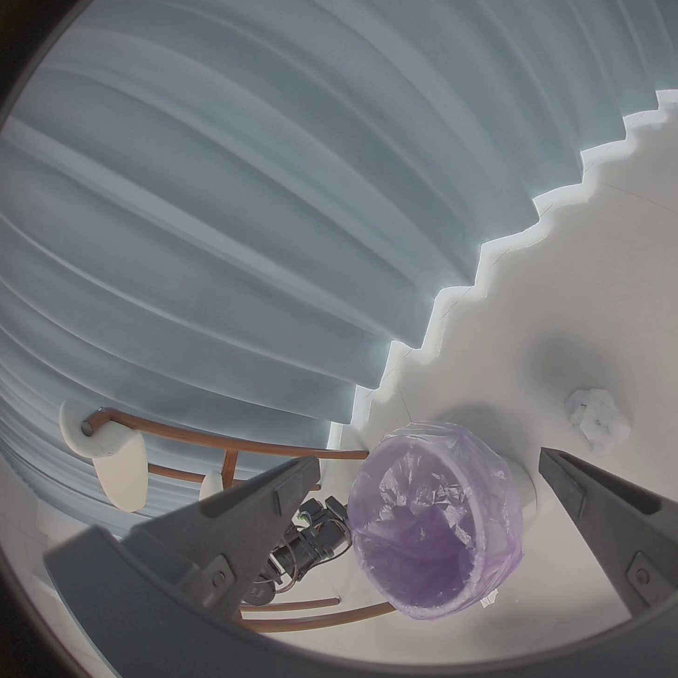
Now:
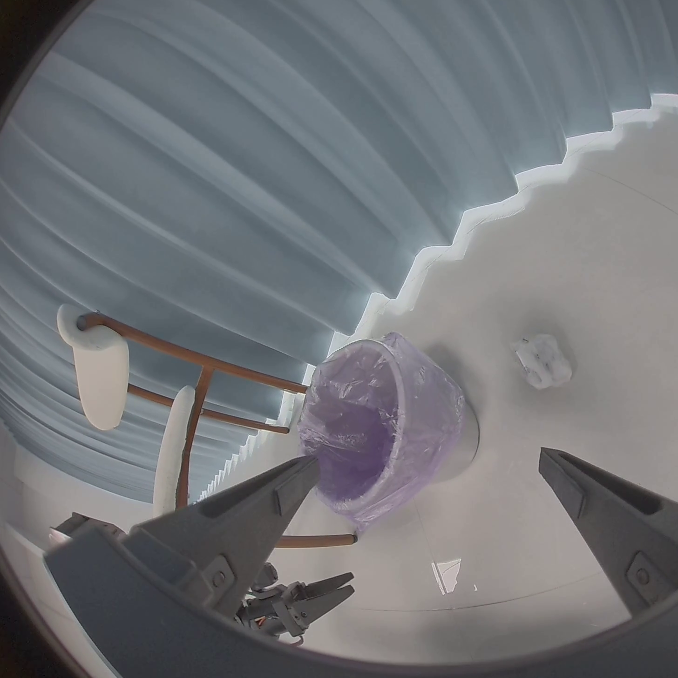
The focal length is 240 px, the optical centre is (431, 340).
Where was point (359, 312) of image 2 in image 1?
[382, 363]
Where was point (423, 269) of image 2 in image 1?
[445, 312]
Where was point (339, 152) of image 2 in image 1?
[341, 198]
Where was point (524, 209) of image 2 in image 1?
[547, 236]
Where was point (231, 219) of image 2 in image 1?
[229, 285]
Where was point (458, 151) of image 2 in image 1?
[472, 182]
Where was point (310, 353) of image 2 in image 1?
[333, 410]
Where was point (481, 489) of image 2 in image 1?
[542, 549]
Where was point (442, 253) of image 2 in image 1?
[463, 293]
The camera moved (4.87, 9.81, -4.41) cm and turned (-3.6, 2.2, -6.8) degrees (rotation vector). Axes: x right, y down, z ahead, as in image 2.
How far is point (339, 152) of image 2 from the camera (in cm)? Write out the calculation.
Match in image 1: (341, 198)
Lens distortion: too large to triangulate
Depth by eye ~ 42.8 cm
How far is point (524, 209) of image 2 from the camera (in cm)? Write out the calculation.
Match in image 1: (547, 236)
Lens distortion: too large to triangulate
Depth by eye ~ 58.2 cm
